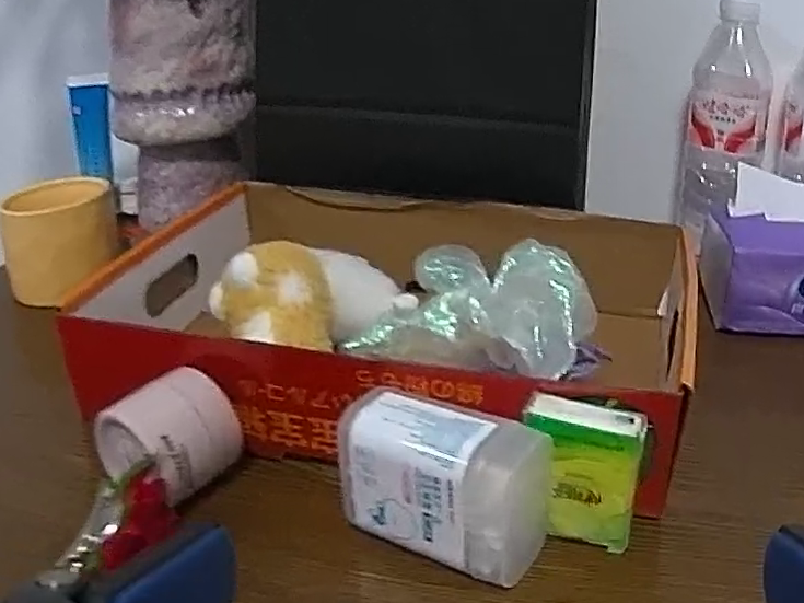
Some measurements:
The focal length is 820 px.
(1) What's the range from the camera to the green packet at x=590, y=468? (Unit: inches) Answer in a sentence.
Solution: In this image, the depth of the green packet at x=590, y=468 is roughly 13 in.
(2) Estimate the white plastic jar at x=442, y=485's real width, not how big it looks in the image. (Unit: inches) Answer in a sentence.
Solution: A gripper closing on the white plastic jar at x=442, y=485 needs an opening of about 4 in.
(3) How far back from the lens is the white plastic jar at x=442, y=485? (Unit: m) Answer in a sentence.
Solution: From the lens, the white plastic jar at x=442, y=485 is about 0.32 m away.
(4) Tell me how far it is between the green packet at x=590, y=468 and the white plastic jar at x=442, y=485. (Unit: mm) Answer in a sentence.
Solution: A string stretched from the green packet at x=590, y=468 to the white plastic jar at x=442, y=485 would measure 64 mm.
